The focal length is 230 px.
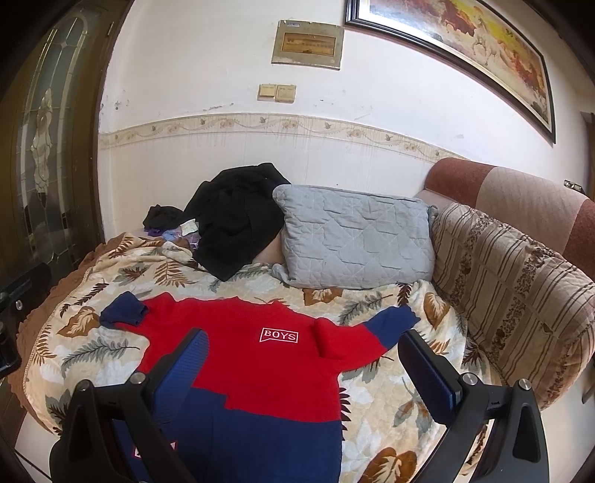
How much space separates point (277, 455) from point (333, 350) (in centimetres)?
25.5

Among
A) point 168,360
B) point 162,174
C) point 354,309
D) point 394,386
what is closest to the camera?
point 168,360

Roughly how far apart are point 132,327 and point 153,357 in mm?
101

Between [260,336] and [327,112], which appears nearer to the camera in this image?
[260,336]

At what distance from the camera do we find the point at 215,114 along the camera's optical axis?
865 mm

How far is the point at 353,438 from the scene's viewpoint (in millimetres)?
297

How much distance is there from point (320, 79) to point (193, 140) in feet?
2.208

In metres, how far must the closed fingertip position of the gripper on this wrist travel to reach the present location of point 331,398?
0.328

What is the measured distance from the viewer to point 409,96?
82.9cm

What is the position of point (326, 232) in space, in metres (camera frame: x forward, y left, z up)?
(0.726, -0.078, 0.097)

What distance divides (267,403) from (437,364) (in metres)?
0.354

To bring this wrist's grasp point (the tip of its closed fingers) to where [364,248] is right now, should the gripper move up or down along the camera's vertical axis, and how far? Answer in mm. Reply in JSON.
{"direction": "up", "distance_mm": 81}

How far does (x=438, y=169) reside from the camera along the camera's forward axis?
0.905 m

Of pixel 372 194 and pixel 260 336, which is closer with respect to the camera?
pixel 260 336

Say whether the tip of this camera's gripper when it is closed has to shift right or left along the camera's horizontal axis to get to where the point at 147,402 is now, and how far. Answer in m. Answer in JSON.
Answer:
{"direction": "left", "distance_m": 0.057}

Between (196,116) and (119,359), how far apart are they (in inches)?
41.76

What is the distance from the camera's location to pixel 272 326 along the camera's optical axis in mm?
541

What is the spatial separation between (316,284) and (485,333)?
22.08 inches

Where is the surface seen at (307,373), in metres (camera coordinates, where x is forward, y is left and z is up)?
(0.415, -0.012, -0.221)

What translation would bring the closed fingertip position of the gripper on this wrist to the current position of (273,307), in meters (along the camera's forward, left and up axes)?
(0.463, 0.075, -0.082)

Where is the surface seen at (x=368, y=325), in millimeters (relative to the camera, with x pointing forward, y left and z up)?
(570, -176, -166)

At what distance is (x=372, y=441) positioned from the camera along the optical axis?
0.288 meters

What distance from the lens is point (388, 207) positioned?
0.785 metres

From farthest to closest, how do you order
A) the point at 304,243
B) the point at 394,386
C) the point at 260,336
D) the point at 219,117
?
the point at 219,117 > the point at 304,243 > the point at 260,336 > the point at 394,386

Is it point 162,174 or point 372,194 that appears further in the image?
point 162,174

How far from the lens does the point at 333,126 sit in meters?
0.917

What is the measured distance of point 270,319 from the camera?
55.8cm
